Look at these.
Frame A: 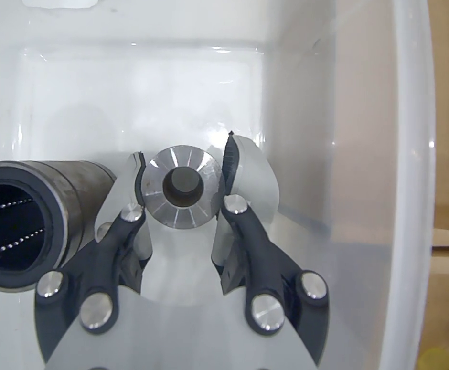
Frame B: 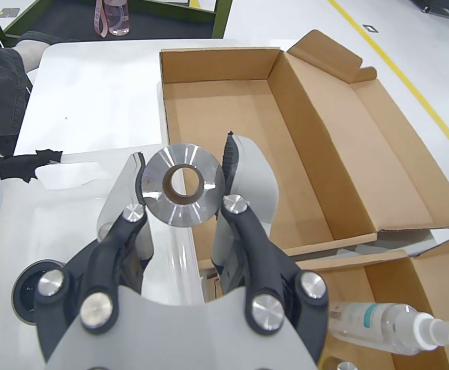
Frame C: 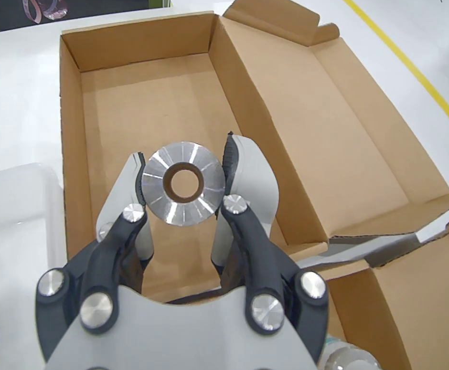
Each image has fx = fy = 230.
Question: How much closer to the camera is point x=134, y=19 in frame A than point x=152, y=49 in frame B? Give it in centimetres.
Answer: 30.8

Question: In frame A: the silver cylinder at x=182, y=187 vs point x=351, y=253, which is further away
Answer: silver cylinder at x=182, y=187

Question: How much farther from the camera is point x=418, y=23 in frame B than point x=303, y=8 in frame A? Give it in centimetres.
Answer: 204.2

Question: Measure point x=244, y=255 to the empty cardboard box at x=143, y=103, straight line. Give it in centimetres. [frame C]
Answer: 28.4

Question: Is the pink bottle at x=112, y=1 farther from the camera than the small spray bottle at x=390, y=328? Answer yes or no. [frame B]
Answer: Yes

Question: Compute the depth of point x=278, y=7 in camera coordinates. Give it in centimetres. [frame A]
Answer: 11.0

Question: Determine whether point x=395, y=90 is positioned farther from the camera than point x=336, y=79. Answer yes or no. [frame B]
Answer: Yes

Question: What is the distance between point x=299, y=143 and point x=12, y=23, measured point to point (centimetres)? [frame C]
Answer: 85.2

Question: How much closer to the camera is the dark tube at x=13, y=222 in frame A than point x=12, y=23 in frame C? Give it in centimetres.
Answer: 40.7

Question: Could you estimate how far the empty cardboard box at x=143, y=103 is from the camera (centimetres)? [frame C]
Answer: 29.7

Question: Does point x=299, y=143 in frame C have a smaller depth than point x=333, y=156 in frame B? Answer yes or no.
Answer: Yes

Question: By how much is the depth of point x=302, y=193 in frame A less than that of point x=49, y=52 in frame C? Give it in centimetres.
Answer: 18.6

